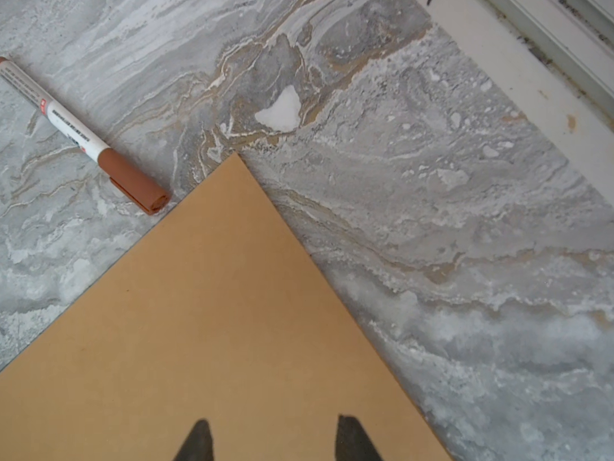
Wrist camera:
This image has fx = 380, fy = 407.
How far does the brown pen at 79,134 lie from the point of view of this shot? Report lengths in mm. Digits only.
186
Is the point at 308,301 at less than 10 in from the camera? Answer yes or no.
yes
